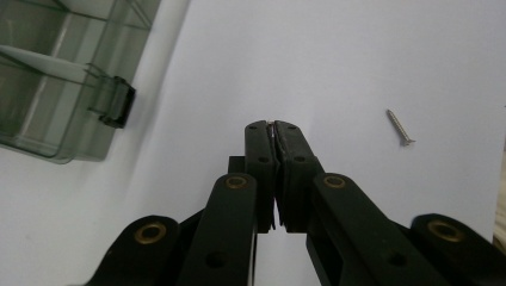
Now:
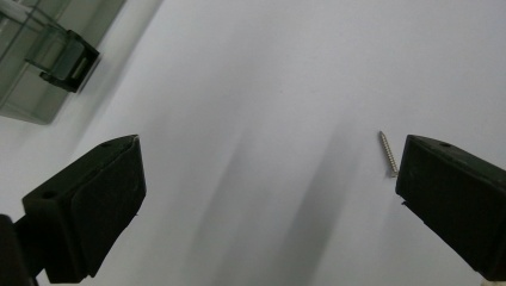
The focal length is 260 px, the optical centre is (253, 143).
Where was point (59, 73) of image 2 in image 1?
[113, 114]
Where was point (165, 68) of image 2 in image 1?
[194, 92]
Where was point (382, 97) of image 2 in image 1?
[383, 80]
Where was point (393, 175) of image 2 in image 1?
[406, 144]
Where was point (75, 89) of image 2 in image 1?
[122, 125]
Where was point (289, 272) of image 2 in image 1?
hidden
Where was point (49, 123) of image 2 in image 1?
[103, 159]
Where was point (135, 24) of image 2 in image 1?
[159, 59]
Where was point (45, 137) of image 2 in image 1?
[103, 171]
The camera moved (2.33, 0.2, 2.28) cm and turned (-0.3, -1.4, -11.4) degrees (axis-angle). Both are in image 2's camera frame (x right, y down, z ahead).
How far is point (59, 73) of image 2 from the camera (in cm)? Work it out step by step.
Match in image 1: (113, 114)
Lens distortion: small
Corrected for the turn = (113, 114) rotated by (0.3, 1.4, 11.4) degrees = (129, 87)
Parallax in x = 129 − 59 = 70 px
Pixels from centre = 129 − 253 = -124 px
Depth = (focal length × move right − pixels from centre × move ahead) / parallax = (260 × 2.33 − (-124) × 2.28) / 70 = (605.8 − (-282.72)) / 70 = 888.52 / 70 = 12.7 cm
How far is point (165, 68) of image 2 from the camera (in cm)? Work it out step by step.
Match in image 1: (194, 92)
Lens distortion: small
Corrected for the turn = (194, 92) rotated by (0.3, 1.4, 11.4) degrees = (212, 81)
Parallax in x = 212 − 165 = 47 px
Pixels from centre = 212 − 253 = -41 px
Depth = (focal length × move right − pixels from centre × move ahead) / parallax = (260 × 2.33 − (-41) × 2.28) / 47 = (605.8 − (-93.48)) / 47 = 699.28 / 47 = 14.9 cm
